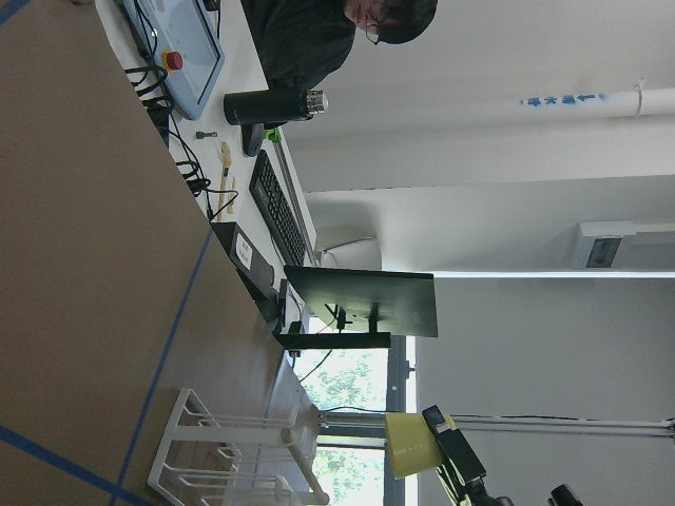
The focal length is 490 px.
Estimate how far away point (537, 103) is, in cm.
232.5
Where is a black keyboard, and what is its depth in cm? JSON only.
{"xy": [266, 189], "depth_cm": 128.5}
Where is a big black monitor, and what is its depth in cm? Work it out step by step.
Location: (381, 305)
Endpoints: (309, 307), (436, 307)
Span in the image = 436 − 309 = 127 px
Actual span ≈ 31.4 cm
Depth = focal length × actual span ÷ span in the image = 490 × 31.4 ÷ 127 = 121.1 cm
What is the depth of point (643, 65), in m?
2.471
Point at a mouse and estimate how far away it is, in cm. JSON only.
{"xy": [251, 132], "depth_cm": 118.4}
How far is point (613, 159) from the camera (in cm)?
222.6
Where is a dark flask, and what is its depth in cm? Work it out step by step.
Location: (291, 104)
Endpoints: (224, 109), (326, 102)
Span in the image = √((326 − 224)² + (109 − 102)²) = 102 px
Actual span ≈ 22.9 cm
Depth = focal length × actual span ÷ span in the image = 490 × 22.9 ÷ 102 = 110.0 cm
